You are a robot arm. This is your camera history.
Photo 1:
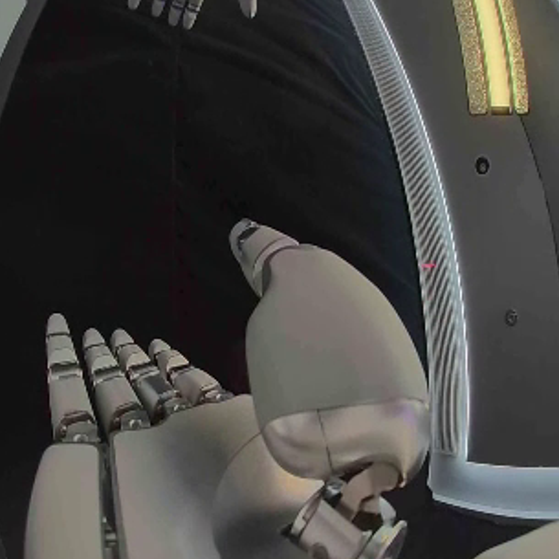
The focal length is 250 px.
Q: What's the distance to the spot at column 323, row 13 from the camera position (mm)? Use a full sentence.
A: From the viewpoint of this photo, the spot at column 323, row 13 is 1271 mm away.
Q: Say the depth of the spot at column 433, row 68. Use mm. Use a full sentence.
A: The z-distance from the camera to the spot at column 433, row 68 is 1143 mm.
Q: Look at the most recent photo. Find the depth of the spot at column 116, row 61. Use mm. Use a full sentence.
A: Measured from the camera, the spot at column 116, row 61 is 498 mm away.
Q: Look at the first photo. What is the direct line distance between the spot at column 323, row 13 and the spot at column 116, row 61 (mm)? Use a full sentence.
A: The distance from the spot at column 323, row 13 to the spot at column 116, row 61 is 1424 mm.
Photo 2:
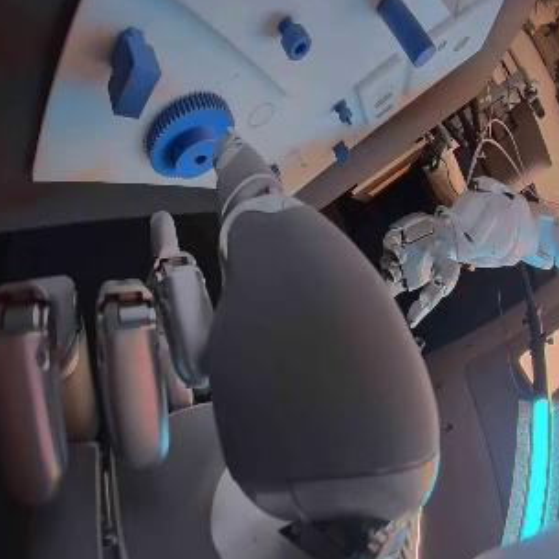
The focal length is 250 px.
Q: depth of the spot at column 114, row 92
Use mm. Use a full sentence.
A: The camera depth at the spot at column 114, row 92 is 69 mm.
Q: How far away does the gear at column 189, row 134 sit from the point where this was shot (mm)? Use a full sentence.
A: The gear at column 189, row 134 sits 130 mm from the camera.
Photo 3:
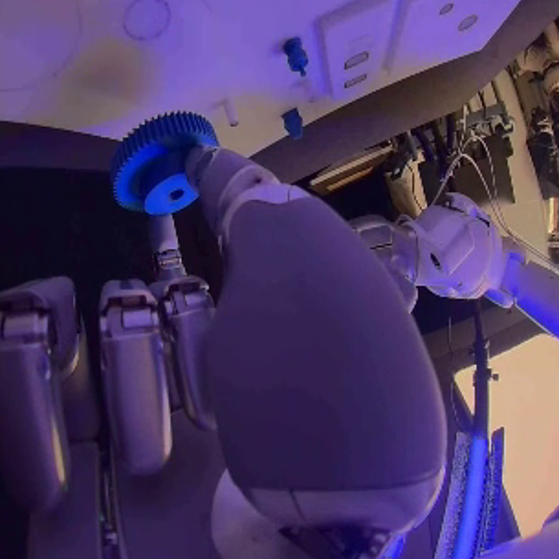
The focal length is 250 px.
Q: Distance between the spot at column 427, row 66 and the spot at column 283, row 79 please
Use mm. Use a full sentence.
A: The spot at column 427, row 66 and the spot at column 283, row 79 are 196 mm apart.
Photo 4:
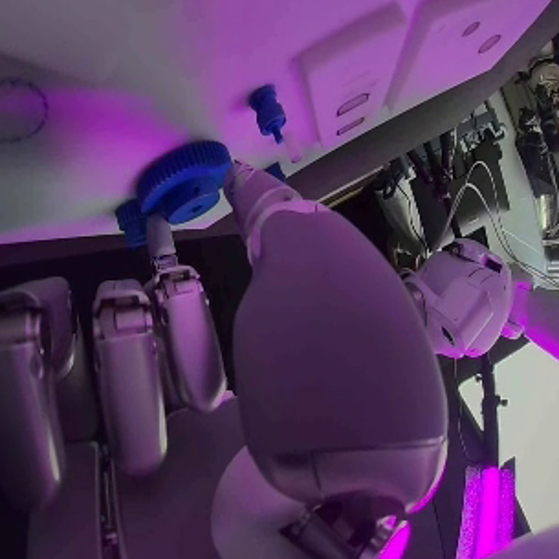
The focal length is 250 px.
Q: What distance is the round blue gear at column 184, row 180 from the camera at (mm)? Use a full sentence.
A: The distance between the lens and the round blue gear at column 184, row 180 is 121 mm.
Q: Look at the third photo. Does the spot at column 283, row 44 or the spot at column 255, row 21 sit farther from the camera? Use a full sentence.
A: Between the spot at column 283, row 44 and the spot at column 255, row 21, the one lying at greater depth is the spot at column 283, row 44.
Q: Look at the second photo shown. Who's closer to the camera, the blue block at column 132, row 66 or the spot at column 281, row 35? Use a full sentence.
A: In the depth comparison of the blue block at column 132, row 66 and the spot at column 281, row 35, the closer one is the blue block at column 132, row 66.
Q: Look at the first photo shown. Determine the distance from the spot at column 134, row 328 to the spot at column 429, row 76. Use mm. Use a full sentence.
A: The vector from the spot at column 134, row 328 to the spot at column 429, row 76 has a length of 1760 mm.
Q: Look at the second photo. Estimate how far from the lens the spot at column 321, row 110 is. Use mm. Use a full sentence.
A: The spot at column 321, row 110 is at a depth of 220 mm.
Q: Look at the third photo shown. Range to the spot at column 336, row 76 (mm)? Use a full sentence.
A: The distance between the lens and the spot at column 336, row 76 is 192 mm.
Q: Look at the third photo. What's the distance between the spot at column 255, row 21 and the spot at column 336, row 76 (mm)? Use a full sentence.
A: As the crow flies, the spot at column 255, row 21 to the spot at column 336, row 76 is 107 mm.
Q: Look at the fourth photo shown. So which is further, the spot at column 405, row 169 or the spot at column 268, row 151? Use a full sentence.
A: Of the spot at column 405, row 169 and the spot at column 268, row 151, the camera is farther from the spot at column 405, row 169.
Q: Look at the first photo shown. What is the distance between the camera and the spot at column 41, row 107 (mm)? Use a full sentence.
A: From the lens, the spot at column 41, row 107 is about 358 mm away.
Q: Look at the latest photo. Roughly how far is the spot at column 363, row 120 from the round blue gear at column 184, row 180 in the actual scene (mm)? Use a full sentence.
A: The straight-line distance between the spot at column 363, row 120 and the round blue gear at column 184, row 180 is 142 mm.
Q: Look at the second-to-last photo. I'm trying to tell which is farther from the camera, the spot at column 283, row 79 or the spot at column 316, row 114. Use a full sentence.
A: Measured from the camera, the farther of the spot at column 283, row 79 and the spot at column 316, row 114 is the spot at column 316, row 114.
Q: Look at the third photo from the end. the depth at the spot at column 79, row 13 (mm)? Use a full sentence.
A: From where the picture was taken, the spot at column 79, row 13 is about 48 mm away.
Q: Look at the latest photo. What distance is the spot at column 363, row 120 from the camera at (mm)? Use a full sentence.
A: Measured from the camera, the spot at column 363, row 120 is 175 mm away.
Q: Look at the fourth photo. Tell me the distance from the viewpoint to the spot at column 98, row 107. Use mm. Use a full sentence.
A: The z-distance from the camera to the spot at column 98, row 107 is 58 mm.
